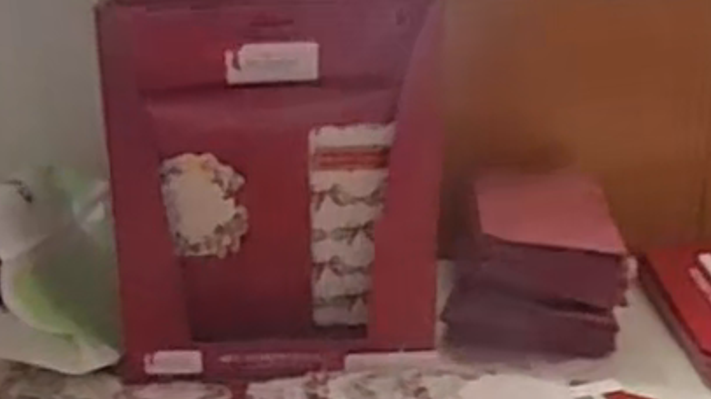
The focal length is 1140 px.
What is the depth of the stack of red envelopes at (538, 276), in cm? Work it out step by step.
Edges: (452, 264), (633, 264)
Real size ~ 12.7 cm
Size in pixels = 633 - 452 = 181 px
Depth = focal length * real size / size in pixels = 1140 * 12.7 / 181 = 80.0 cm
